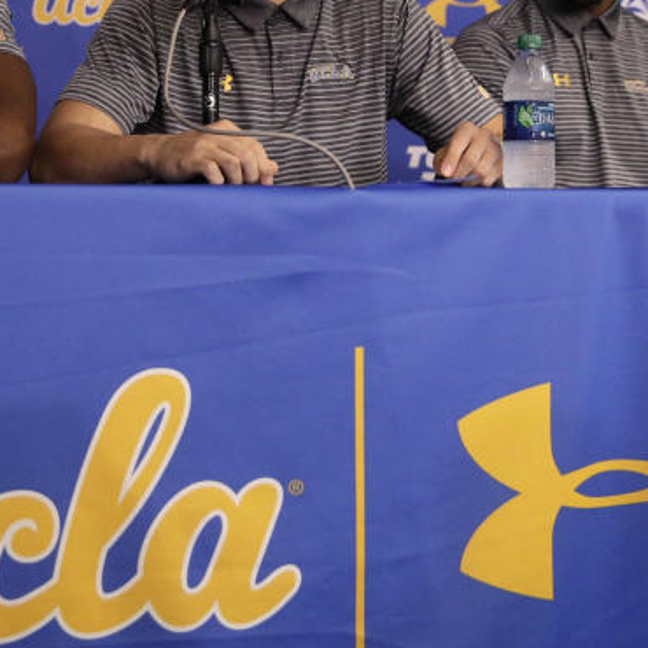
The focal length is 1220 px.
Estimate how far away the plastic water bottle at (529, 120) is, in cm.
170.3
